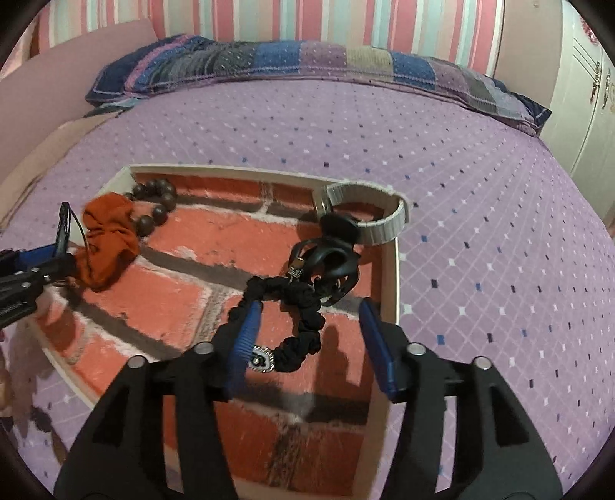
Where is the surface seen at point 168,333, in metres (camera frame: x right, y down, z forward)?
(-0.101, 0.065, 0.143)

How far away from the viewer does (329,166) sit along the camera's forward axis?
280 mm

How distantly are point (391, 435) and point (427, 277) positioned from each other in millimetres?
130

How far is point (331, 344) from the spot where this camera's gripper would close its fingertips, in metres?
0.037

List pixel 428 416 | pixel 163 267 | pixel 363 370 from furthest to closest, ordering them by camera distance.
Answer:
pixel 163 267 > pixel 363 370 > pixel 428 416

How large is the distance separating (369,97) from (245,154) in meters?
0.437

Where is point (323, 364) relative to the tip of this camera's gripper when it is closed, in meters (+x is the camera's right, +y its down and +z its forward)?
(0.009, 0.040, 0.008)

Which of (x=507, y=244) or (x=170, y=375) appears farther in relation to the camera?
(x=507, y=244)

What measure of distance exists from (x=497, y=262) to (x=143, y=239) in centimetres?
36.8

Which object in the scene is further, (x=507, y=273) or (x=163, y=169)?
(x=163, y=169)

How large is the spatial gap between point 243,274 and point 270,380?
84mm

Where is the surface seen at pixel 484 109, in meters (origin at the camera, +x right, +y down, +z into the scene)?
(0.702, -0.535, 0.620)

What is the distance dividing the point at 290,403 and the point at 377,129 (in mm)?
415

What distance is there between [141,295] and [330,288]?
15.5cm

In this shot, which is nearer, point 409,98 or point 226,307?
point 226,307

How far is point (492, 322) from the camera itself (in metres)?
0.151

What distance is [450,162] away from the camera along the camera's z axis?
316 mm

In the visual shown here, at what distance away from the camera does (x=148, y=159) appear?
31.4cm

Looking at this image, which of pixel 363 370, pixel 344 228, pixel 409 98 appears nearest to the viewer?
pixel 363 370

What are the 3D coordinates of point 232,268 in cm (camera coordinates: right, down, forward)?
(-6.0, 1.9, 18.3)

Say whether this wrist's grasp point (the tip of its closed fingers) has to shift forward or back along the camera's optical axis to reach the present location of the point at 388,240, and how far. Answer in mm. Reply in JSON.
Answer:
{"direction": "forward", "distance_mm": 32}

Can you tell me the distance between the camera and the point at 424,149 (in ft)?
1.104

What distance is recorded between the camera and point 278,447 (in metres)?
0.101

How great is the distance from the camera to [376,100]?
51.8 centimetres

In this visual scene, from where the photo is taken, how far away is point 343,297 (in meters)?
0.169

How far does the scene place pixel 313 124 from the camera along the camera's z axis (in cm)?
36.7

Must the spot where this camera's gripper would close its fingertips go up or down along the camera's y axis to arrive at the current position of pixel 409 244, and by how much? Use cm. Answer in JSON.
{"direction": "up", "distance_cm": 3.6}
